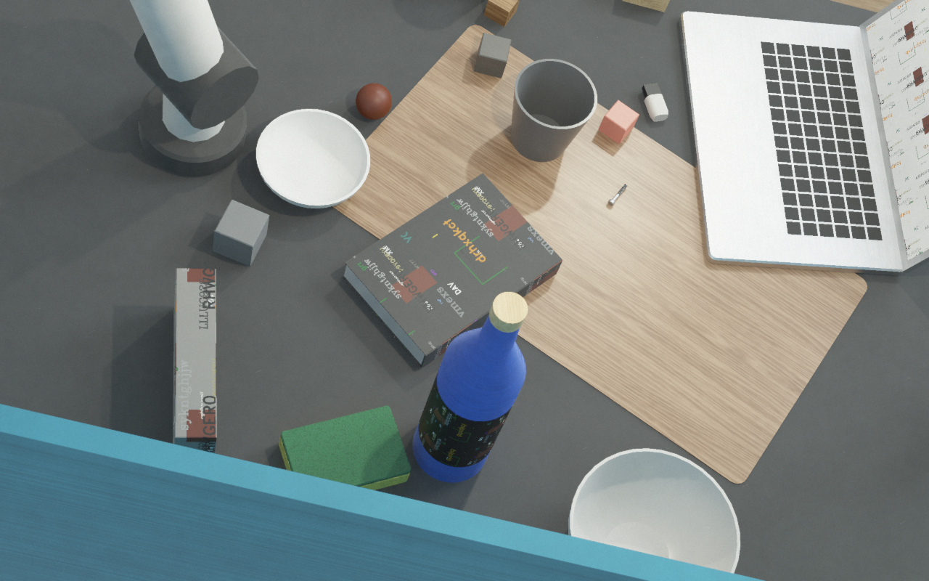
Depth estimate for the sponge located at (x=349, y=449), please. I need it in meters. Round it. -> about 1.6 metres
The ball located at (x=374, y=101) is how far from point (x=361, y=261), in meters? Round it. -> about 0.2 metres
Any idea how far the book located at (x=450, y=268) is from point (x=353, y=78), in meters? Round it. -> about 0.3 metres
Depth-wise, how much farther is point (x=353, y=78) than the box located at (x=194, y=359), in meters? Round it. -> about 0.3 metres
i need the depth for the book located at (x=450, y=268)
I need it in meters. Round it. -> about 1.7 metres
